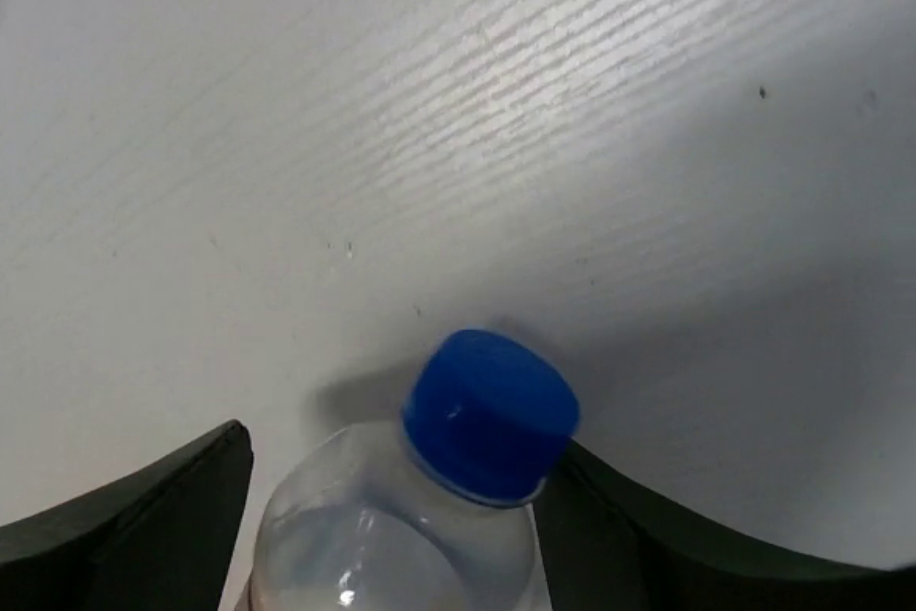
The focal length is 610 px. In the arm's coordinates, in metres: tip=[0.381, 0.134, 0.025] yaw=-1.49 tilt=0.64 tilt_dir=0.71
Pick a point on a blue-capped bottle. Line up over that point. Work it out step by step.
Blue-capped bottle: pixel (386, 596)
Where the gripper would land: (390, 438)
Offset right in the image: about 0.017 m
Offset up in the image: about -0.011 m
Image right, in the arm's axes = (cos(yaw), sin(yaw)) = (cos(-1.49), sin(-1.49)) = (0.081, -0.997)
Image up, in the arm's axes = (-sin(yaw), cos(yaw)) = (0.997, 0.081)
Move = offset right * image right + offset up * image up = 0.017 * (0.081, -0.997) + (-0.011) * (0.997, 0.081) = (-0.010, -0.018) m
Goal = tip + move = (0.381, 0.134) + (-0.010, -0.018) = (0.371, 0.116) m
Distance to move = sqrt((-0.010)^2 + (-0.018)^2) = 0.021 m
Lined up before moving (within 0.02 m)? 0.021 >= 0.02, so no
